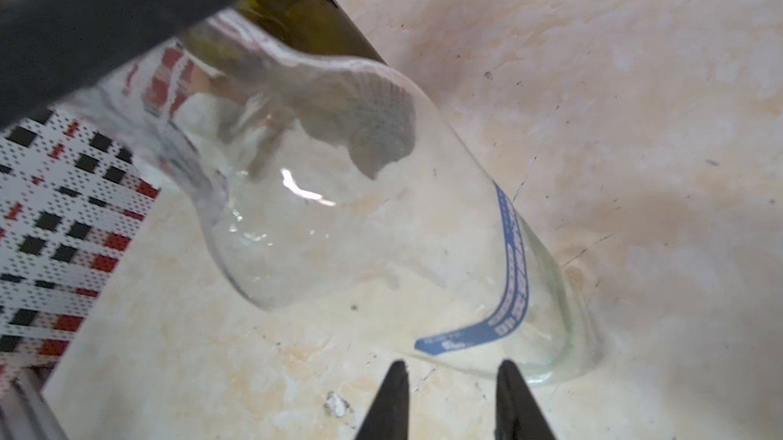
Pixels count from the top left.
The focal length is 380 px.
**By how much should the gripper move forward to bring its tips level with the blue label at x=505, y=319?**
26 mm.

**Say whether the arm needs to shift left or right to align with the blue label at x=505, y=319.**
Right.

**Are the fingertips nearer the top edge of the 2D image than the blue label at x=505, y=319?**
No.

